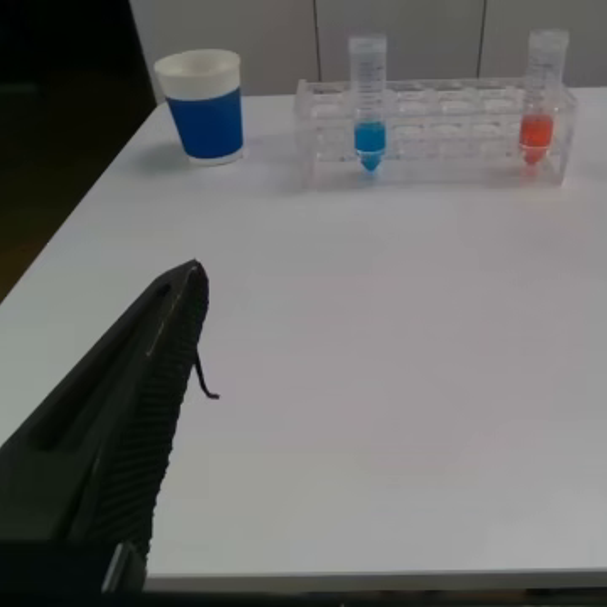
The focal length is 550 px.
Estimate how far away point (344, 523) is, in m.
0.258
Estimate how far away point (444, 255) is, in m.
0.415
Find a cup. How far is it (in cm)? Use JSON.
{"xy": [196, 73], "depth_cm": 52.0}
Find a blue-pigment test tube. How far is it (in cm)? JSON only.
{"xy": [365, 44], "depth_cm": 43.9}
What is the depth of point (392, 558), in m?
0.245
